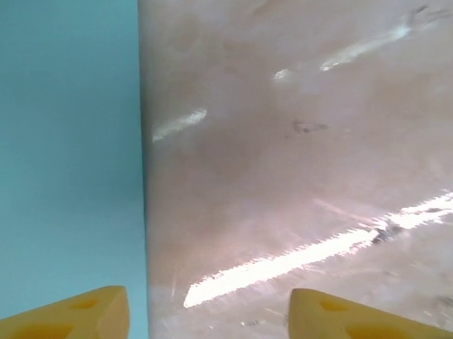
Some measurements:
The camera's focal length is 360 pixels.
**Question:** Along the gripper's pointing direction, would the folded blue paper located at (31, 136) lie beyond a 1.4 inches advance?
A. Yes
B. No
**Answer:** A

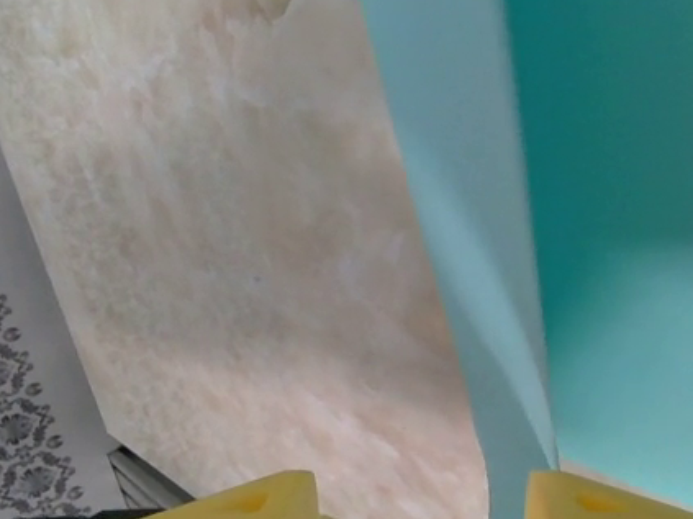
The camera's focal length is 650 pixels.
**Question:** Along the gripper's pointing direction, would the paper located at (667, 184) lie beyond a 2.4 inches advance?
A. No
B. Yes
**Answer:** A

